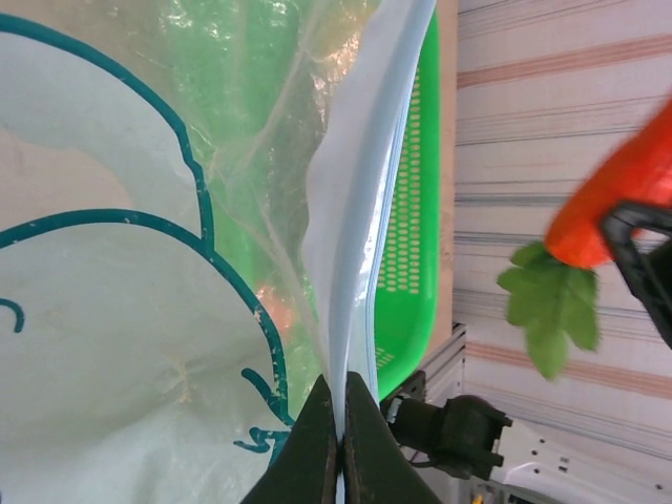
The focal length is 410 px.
(1) point (660, 201) further from lens than point (621, 109)
Reply YES or NO.
Solution: NO
(2) point (582, 460) further from lens than point (611, 279)
Reply YES or NO.
Solution: NO
(3) point (485, 431) further from lens than point (543, 144)
Reply YES or NO.
Solution: NO
(4) Estimate depth: point (446, 77). [metres]
Solution: 0.663 m
(5) If you measured straight from point (611, 279) to point (543, 144) with a ruler, what would you get (metres)?
Solution: 0.252 m
(6) How much is the distance from point (621, 109) to point (485, 431) (metres)?
Solution: 0.531 m
